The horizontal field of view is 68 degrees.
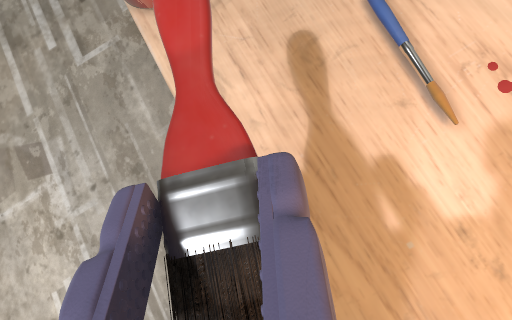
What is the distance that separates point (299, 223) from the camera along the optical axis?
0.090 meters

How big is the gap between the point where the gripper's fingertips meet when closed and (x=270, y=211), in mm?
25

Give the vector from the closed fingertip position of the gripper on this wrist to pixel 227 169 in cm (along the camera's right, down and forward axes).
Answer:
(-1.1, -0.2, 0.2)

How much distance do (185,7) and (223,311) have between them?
0.343 feet

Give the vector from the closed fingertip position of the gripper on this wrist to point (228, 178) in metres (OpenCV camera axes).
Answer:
(-0.010, 0.001, 0.001)

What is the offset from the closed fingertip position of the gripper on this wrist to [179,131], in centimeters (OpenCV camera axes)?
(-2.7, -1.5, 1.0)

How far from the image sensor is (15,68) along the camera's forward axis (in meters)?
1.455

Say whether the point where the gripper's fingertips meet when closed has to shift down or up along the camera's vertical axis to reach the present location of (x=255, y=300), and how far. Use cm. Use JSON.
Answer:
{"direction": "down", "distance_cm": 3.6}

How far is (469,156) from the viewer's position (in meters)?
0.222

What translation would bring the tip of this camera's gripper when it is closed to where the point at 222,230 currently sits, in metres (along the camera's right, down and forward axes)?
(-0.012, 0.016, -0.003)

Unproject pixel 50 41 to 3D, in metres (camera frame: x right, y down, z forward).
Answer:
(-0.779, -0.449, 1.450)

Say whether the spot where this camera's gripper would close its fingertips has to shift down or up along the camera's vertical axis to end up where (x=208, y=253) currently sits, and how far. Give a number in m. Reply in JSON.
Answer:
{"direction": "down", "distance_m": 0.023}

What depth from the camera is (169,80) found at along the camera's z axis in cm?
27.6

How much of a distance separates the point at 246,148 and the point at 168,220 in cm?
3.4

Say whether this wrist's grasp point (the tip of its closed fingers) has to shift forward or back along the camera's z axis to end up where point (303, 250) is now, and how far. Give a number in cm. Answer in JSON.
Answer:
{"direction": "back", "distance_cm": 3.6}

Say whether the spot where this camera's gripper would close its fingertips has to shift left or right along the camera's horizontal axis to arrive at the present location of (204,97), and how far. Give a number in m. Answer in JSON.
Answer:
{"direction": "left", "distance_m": 0.019}

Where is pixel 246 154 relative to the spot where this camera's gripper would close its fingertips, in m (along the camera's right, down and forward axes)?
(-0.005, -0.007, 0.004)

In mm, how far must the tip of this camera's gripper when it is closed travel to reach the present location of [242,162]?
7

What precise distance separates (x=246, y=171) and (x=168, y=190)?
0.026 meters

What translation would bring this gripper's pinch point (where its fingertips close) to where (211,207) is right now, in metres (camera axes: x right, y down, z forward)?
(-0.015, 0.010, 0.000)
